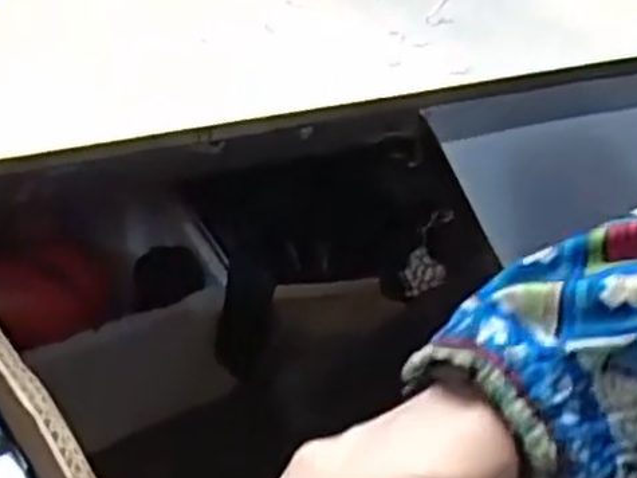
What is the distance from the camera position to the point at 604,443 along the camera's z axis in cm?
29.5

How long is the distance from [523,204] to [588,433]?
0.259 meters

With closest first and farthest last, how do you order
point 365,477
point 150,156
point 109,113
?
point 365,477, point 150,156, point 109,113

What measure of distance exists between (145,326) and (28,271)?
0.449 feet

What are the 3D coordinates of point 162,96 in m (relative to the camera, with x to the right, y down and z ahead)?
(-0.103, -0.094, 0.582)

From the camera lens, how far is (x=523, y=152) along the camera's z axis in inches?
20.46

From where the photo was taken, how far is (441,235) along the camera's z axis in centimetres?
86.2

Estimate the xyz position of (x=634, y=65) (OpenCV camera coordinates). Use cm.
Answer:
(17.1, -9.6, 52.1)

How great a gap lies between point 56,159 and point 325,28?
0.201 metres

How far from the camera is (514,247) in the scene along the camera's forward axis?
55.1 cm

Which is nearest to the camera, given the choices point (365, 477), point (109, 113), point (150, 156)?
point (365, 477)

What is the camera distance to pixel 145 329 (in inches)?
32.14

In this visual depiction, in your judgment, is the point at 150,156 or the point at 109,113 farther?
the point at 109,113

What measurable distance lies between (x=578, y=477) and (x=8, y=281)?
26.44 inches

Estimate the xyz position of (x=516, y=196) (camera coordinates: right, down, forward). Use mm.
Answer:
(111, -25, 534)

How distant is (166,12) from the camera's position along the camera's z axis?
0.561m

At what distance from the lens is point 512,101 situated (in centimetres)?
50.4

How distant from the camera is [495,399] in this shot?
0.295 m

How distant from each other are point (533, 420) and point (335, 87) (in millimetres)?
312

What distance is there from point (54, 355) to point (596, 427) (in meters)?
0.581

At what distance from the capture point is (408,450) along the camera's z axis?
0.293 meters
